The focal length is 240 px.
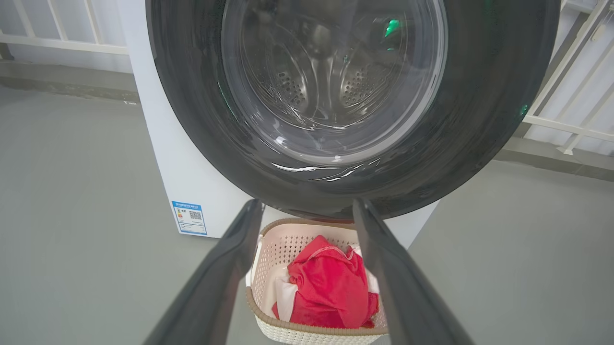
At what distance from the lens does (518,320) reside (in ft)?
1.784

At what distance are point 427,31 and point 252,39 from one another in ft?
0.858

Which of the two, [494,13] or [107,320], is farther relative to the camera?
[107,320]

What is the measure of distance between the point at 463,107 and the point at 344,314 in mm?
380

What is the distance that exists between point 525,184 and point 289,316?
1.211 meters

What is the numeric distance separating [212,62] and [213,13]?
0.066 meters

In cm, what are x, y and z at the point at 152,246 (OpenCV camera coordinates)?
(-40.1, 20.3, 60.0)

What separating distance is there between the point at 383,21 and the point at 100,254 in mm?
791

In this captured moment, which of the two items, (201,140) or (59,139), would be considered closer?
(201,140)

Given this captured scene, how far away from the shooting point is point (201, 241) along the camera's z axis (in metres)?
0.631

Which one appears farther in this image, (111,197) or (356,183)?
(111,197)

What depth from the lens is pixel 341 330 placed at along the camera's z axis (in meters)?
0.362

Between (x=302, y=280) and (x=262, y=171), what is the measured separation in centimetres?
22.9

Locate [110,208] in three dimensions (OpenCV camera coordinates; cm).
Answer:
(-58.1, 11.8, 67.4)

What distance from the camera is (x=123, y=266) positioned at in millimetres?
547

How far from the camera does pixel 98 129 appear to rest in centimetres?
97.1

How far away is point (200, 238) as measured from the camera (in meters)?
0.635

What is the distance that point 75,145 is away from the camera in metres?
0.868

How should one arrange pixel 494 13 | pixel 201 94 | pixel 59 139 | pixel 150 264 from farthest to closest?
pixel 59 139
pixel 150 264
pixel 201 94
pixel 494 13

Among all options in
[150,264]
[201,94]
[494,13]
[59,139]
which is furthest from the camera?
[59,139]

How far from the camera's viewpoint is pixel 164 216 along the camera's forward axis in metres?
0.675

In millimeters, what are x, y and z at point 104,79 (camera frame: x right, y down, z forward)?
(-1019, -447, 1136)

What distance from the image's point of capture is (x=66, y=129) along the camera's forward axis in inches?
37.12
